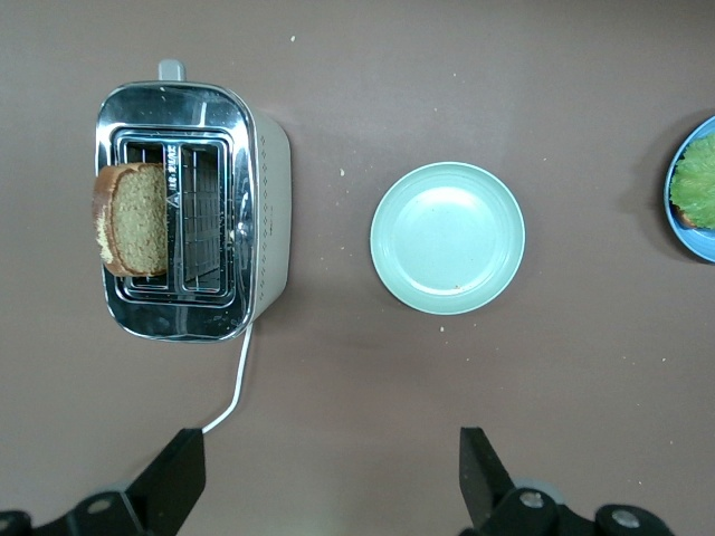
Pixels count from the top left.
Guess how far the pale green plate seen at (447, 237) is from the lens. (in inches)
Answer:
Around 22.6 in.
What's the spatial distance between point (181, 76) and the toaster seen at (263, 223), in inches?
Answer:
Roughly 6.8 in.
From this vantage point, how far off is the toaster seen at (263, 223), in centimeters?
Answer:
Close to 43.1 cm.
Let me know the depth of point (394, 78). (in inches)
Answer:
Maybe 21.6 in.
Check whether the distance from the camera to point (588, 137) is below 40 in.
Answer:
Yes.
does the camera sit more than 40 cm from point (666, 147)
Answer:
Yes.
